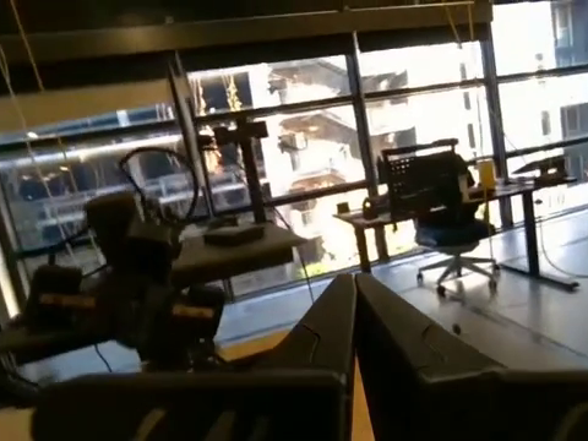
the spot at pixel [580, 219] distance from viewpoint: 4.23 m
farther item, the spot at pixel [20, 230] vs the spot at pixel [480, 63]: The spot at pixel [480, 63]
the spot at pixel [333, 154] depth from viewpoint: 3.79 m
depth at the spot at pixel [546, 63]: 4.25 m
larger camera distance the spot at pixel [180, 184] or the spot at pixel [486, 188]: The spot at pixel [180, 184]
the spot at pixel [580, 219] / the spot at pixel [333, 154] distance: 2.93 m
